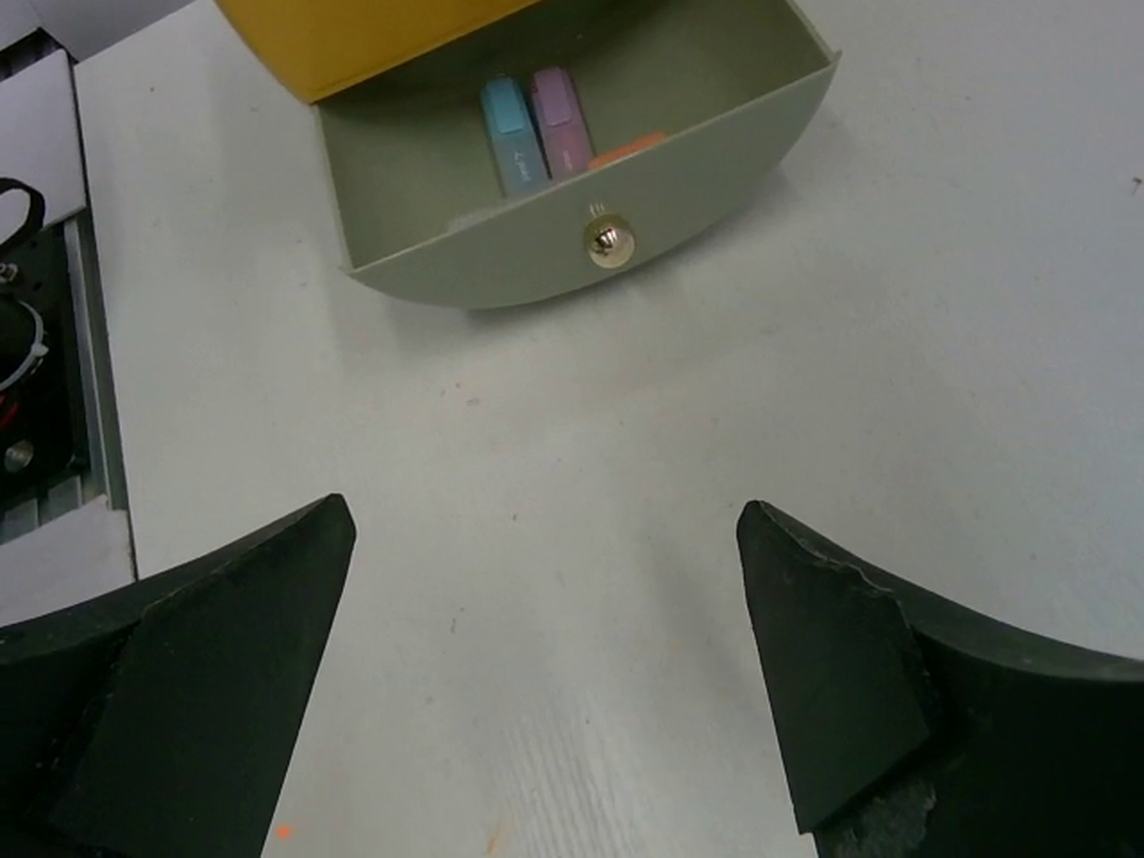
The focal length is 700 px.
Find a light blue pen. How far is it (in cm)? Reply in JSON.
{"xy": [503, 99], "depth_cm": 37.7}
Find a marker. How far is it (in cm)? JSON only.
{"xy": [555, 90], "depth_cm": 37.3}
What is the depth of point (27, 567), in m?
0.387
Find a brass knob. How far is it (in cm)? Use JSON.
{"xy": [610, 240], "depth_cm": 30.4}
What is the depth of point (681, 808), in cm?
27.3
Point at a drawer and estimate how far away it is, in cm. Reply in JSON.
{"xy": [717, 75], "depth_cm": 34.3}
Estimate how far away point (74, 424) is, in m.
0.408
